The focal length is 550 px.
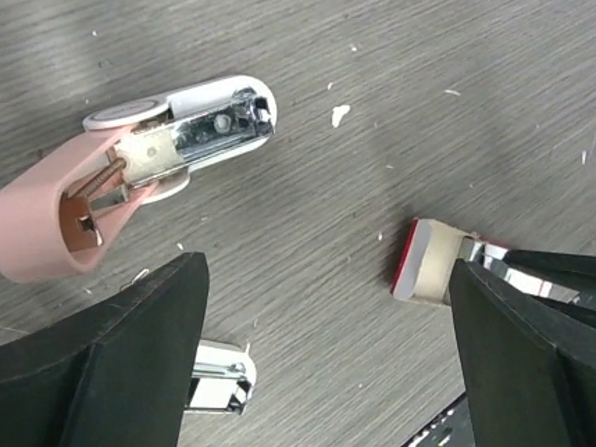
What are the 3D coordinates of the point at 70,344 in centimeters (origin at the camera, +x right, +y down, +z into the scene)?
(-3.5, 1.9, 8.6)

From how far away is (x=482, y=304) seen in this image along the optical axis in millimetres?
114

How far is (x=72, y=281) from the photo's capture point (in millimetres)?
190

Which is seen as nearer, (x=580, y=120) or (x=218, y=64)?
(x=218, y=64)

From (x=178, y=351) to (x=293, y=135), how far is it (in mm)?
114

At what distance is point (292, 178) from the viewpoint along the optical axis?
22.1cm

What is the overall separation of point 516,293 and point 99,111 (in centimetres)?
13.7

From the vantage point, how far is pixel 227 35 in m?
0.192

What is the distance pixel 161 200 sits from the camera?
0.197 metres

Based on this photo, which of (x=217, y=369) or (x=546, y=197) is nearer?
(x=217, y=369)

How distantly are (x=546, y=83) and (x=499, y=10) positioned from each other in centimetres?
5.6

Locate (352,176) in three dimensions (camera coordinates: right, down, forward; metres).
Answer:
(0.024, -0.020, 0.236)

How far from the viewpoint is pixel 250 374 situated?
0.760 feet

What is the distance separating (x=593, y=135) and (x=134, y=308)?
1.018 ft

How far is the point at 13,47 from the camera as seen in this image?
0.162 meters

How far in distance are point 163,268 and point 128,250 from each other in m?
0.069

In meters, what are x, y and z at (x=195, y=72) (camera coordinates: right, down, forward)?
(-0.036, -0.052, 0.190)

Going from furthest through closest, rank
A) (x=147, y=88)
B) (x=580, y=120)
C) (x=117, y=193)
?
1. (x=580, y=120)
2. (x=147, y=88)
3. (x=117, y=193)

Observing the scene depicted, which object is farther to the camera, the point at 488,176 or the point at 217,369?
the point at 488,176

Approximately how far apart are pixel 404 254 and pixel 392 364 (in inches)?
2.62

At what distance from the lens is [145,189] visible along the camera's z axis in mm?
168

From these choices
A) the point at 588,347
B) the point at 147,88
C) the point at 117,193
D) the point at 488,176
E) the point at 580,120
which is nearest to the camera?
the point at 588,347

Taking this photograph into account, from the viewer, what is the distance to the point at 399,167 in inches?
9.76
